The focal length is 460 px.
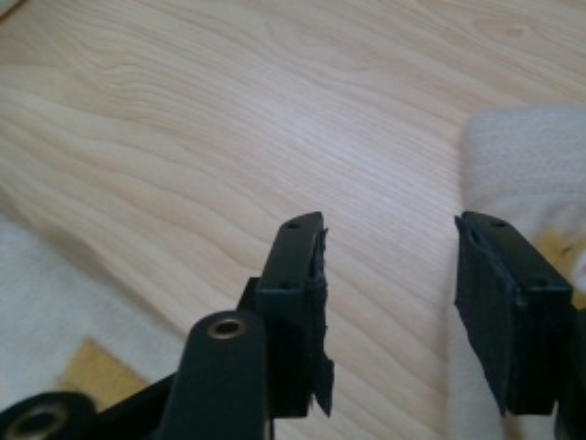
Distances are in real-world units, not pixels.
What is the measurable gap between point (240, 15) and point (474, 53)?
0.147 meters

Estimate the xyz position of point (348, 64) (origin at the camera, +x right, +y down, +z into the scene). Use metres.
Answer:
(0.032, -0.088, 0.258)

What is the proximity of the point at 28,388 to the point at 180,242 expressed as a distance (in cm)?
8.5

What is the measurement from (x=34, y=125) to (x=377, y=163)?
0.205 meters

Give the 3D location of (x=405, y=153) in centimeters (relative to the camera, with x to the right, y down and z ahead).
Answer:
(5.6, -3.3, 22.5)

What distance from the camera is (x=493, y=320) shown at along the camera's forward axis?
0.077 metres

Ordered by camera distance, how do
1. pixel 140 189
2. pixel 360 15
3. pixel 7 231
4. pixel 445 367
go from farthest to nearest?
pixel 360 15 → pixel 140 189 → pixel 7 231 → pixel 445 367

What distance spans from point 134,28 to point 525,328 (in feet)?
1.029

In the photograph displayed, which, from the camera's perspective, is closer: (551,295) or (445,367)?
(551,295)

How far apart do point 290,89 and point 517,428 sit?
0.198 meters

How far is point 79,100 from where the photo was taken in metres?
0.292

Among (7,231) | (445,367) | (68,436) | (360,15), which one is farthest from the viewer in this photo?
(360,15)

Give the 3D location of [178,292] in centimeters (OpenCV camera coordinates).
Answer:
(-5.2, 3.4, 22.1)

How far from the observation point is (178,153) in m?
0.257

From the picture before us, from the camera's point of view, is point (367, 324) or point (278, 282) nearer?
point (278, 282)

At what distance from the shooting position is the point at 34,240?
22.2 centimetres

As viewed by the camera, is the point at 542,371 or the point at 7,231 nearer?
the point at 542,371

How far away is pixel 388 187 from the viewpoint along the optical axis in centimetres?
21.9

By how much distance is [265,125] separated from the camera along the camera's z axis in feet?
0.826

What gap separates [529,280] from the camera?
68 mm

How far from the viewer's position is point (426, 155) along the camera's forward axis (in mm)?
222

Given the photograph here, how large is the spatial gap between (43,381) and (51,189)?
10.7 cm

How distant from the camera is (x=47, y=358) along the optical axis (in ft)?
0.671
